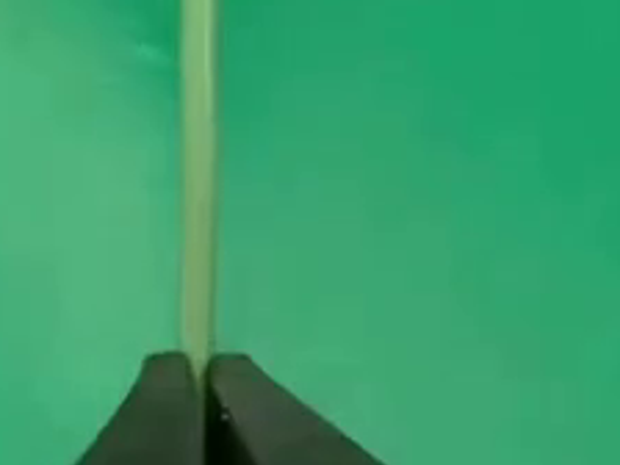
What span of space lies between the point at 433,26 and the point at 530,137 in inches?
1.14

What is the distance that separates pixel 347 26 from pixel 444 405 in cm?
7.6

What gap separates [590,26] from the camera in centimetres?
19.2

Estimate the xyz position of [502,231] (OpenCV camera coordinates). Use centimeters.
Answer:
(3.3, 0.0, 17.6)

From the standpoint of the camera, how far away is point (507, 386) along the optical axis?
16.7 centimetres

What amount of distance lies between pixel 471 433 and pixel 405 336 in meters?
0.020

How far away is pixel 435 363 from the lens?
6.59 inches

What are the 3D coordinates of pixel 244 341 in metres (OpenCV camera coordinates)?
(-0.012, 0.020, 0.165)

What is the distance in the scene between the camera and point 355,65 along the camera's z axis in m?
0.185

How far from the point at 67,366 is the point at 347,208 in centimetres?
6.0

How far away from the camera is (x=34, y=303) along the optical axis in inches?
6.43

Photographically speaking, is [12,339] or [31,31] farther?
[31,31]

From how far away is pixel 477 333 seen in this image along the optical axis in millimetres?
170

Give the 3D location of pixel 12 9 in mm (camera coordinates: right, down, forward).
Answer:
(-63, -48, 183)

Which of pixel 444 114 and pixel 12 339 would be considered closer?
pixel 12 339

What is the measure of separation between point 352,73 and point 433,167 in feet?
0.080

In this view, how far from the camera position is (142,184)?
0.173 metres

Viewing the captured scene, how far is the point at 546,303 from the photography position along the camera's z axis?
173 millimetres

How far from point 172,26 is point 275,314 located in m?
0.063

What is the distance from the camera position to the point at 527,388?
168 millimetres
